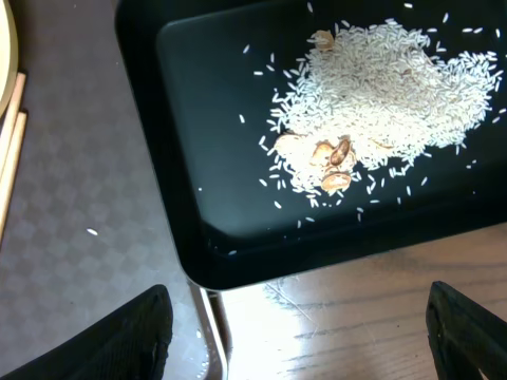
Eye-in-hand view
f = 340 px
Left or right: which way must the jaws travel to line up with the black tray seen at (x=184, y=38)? left
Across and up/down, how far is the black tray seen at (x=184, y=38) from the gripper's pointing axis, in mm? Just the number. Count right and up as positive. -74, 68
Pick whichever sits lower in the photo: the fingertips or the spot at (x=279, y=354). the spot at (x=279, y=354)
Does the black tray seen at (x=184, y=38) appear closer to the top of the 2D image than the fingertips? yes
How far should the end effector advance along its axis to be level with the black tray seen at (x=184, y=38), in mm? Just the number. 179
